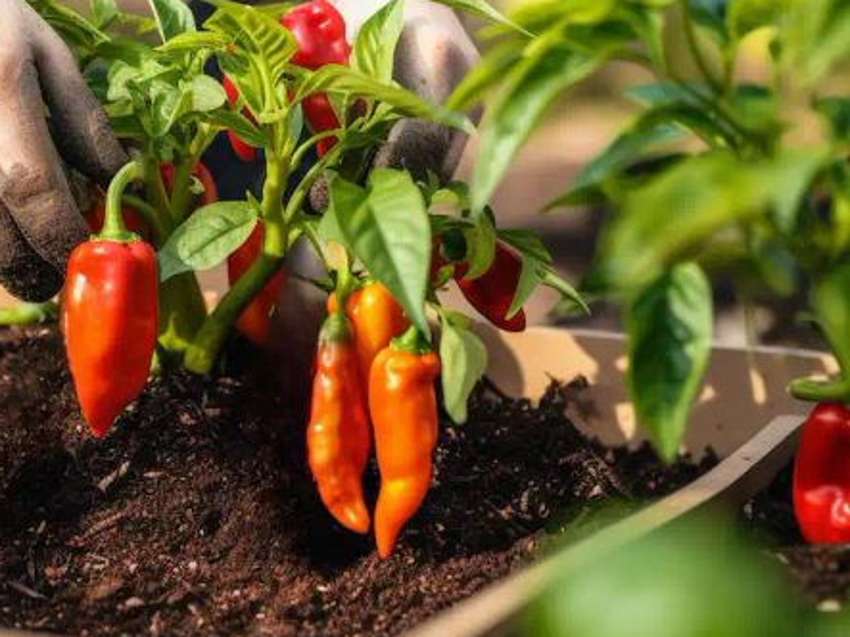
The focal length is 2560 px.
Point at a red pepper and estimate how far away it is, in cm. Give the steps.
Location: (110, 315)
Opposite edges: (100, 436), (127, 165)
Size in pixels = sqrt((127 - 100)^2 + (436 - 165)^2) = 272 px
Actual size ≈ 11.9 cm
Distance = focal length * actual size / size in pixels = 2560 * 11.9 / 272 = 112.0 cm
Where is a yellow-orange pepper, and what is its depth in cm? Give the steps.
Location: (401, 432)
Opposite edges: (388, 555), (411, 329)
Size in pixels = sqrt((411 - 388)^2 + (555 - 329)^2) = 227 px
Actual size ≈ 9.7 cm
Distance = focal length * actual size / size in pixels = 2560 * 9.7 / 227 = 109.4 cm
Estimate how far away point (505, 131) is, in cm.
93.5
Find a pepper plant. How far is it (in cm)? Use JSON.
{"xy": [292, 146], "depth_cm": 114.4}
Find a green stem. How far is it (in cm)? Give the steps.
Location: (252, 275)
Opposite edges: (200, 373), (286, 160)
Size in pixels = sqrt((286 - 200)^2 + (373 - 160)^2) = 230 px
Actual size ≈ 10.8 cm
Distance = focal length * actual size / size in pixels = 2560 * 10.8 / 230 = 120.2 cm
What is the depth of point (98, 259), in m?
1.121
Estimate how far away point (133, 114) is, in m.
1.188
